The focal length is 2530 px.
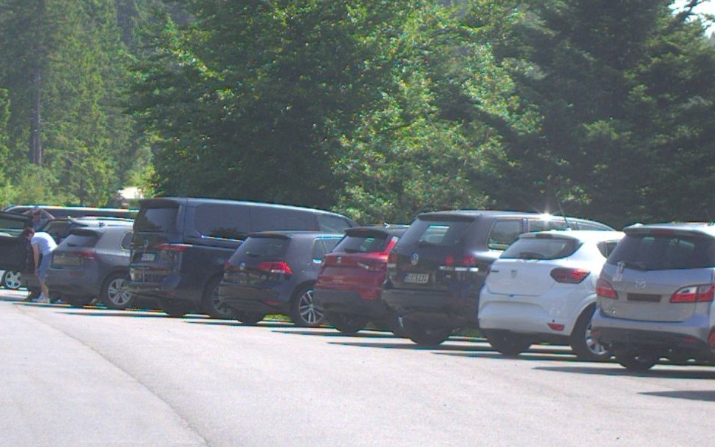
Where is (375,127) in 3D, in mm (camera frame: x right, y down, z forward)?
(357, -1860, 49534)

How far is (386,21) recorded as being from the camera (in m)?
49.9

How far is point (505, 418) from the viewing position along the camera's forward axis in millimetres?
18578

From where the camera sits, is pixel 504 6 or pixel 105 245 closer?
pixel 105 245

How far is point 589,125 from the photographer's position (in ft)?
139

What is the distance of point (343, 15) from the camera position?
5122 cm

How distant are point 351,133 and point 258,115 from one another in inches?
80.7

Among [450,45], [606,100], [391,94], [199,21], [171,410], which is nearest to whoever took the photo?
[171,410]

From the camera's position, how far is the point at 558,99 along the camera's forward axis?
42.0 m

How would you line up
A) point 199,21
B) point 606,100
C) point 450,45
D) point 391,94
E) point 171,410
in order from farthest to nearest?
point 199,21
point 450,45
point 391,94
point 606,100
point 171,410

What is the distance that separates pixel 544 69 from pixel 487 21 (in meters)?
3.13

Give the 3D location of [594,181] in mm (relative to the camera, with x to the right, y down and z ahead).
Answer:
(4212, -741, 45491)

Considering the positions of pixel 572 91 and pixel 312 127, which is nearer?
pixel 572 91

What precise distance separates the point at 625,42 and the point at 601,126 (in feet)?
19.0

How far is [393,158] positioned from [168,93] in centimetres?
1204

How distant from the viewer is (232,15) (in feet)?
168

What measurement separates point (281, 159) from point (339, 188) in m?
1.45

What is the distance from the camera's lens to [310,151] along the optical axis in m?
50.4

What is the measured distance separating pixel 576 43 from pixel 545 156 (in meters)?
2.04

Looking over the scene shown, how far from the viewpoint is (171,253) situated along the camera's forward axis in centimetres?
4002

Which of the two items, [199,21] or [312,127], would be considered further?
[199,21]

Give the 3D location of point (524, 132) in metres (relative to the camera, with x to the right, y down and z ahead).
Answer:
(2.84, -1.54, 43.44)

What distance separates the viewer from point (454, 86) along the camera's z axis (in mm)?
51460
